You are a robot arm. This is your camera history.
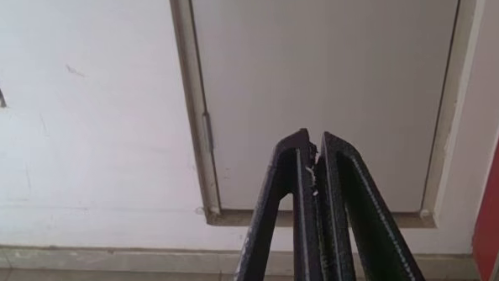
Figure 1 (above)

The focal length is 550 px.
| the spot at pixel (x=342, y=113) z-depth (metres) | 1.18 |
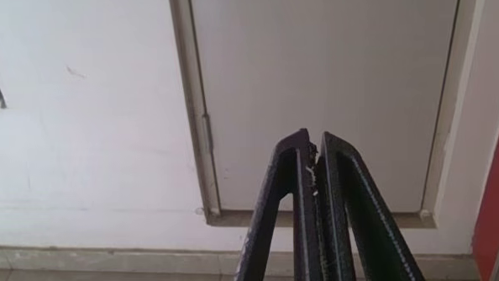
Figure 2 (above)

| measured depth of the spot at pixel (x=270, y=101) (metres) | 1.18 |
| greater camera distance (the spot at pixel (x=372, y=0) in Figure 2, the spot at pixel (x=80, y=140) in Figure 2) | spot at pixel (x=80, y=140) in Figure 2 |
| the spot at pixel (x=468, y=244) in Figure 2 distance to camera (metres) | 1.32 |
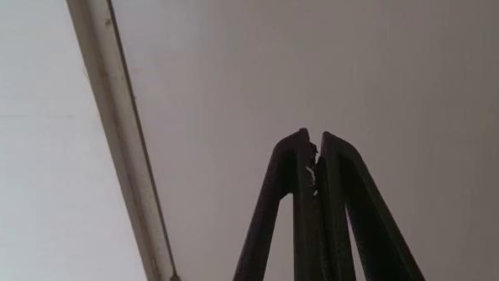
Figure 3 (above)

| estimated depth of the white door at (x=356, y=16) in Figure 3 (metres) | 0.57 |
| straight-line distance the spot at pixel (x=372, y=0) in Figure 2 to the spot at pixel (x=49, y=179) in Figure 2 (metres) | 0.84 |
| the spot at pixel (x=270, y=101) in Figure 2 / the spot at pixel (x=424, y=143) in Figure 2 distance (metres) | 0.35 |
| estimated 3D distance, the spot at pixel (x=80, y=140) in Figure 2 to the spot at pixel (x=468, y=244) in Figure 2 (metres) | 0.95 |
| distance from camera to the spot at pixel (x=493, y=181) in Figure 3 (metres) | 0.69 |
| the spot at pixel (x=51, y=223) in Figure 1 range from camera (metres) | 1.42 |
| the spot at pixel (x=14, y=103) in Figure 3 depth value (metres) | 0.65 |
